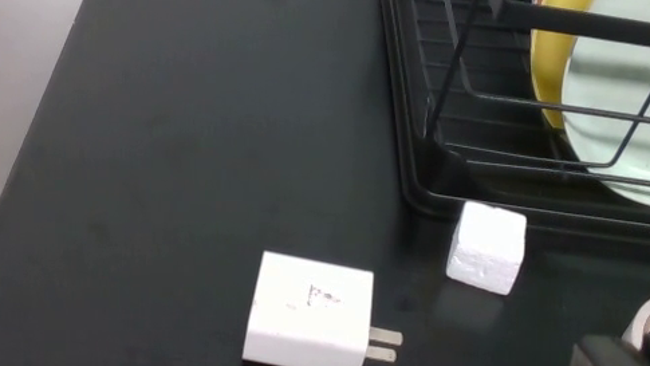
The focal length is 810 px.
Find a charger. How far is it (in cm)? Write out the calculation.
Position in the image: (310, 319)
Opposite edges: (253, 305), (401, 334)
Apparent size = sqrt((401 - 253)**2 + (334 - 305)**2) = 151 px
True size ~ 7.2 cm
Depth = focal length * true size / apparent size = 810 * 7.2 / 151 = 38.6 cm
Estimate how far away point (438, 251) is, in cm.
45.1
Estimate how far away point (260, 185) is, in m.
0.470
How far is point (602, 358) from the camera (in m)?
0.101
